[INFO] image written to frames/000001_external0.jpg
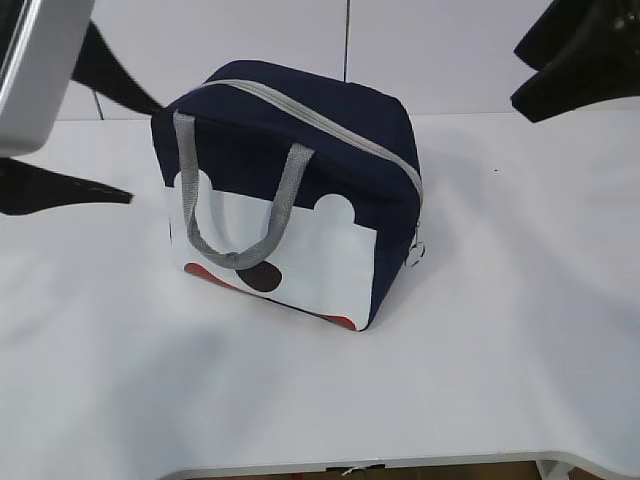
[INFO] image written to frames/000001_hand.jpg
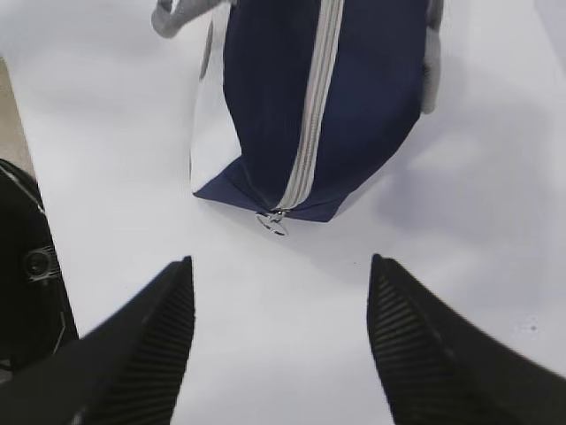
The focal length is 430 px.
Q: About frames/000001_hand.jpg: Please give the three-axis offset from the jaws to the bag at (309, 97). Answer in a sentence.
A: That's 0.018 m to the right, 0.025 m up and 0.136 m forward.
